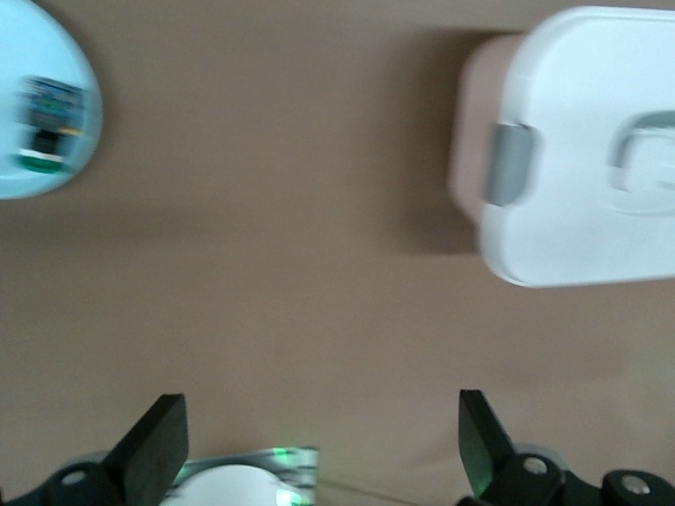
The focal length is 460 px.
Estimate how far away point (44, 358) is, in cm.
50.7
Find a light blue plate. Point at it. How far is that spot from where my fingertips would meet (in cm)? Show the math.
Where the fingertips would meet: at (325, 399), depth ≈ 16.4 cm
Light blue plate: at (19, 44), depth ≈ 38.8 cm
Forward = object depth - fingertip depth = 38.8 - 16.4 = 22.4 cm
Right of the fingertips ≈ -27.4 cm
Down from the fingertips ≈ -21.6 cm
Distance = sqrt(forward^2 + right^2 + down^2) = sqrt(22.4^2 + (-27.4)^2 + (-21.6)^2) = 41.5 cm
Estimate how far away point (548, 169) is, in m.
0.374
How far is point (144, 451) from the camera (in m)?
0.120
